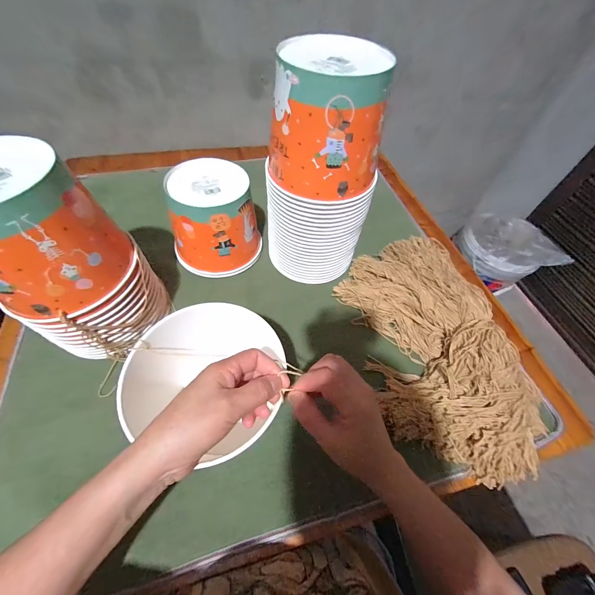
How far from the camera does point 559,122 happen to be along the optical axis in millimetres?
1109

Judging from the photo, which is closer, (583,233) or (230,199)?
(230,199)

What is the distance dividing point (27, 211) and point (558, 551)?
1002mm

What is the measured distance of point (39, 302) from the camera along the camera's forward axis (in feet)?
0.979

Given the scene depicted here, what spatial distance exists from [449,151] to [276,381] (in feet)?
3.455

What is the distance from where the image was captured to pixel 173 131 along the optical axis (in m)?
0.699

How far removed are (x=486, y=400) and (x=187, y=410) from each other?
35.7 centimetres

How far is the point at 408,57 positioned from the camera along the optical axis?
71.7 cm

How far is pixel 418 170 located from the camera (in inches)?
38.04

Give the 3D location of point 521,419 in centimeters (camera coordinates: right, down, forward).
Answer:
(27.6, 15.0, 33.7)

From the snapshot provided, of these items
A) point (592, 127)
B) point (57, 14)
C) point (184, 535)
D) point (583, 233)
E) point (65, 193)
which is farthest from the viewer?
point (583, 233)

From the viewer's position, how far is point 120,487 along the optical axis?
183mm

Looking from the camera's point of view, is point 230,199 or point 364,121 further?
point 230,199

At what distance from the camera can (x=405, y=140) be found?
89.2 centimetres

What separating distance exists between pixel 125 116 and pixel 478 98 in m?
0.989

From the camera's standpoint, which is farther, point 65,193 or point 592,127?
point 592,127

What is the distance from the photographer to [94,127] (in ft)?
2.109

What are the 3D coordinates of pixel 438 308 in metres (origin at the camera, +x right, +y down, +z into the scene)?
(0.224, 0.017, 0.434)

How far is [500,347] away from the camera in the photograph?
0.381 metres

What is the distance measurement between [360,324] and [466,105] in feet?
2.793

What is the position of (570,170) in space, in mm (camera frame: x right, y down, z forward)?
(1199, -556, 1198)

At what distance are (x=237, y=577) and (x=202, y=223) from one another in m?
0.438

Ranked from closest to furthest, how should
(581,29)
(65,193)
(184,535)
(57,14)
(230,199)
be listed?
(65,193)
(184,535)
(230,199)
(57,14)
(581,29)
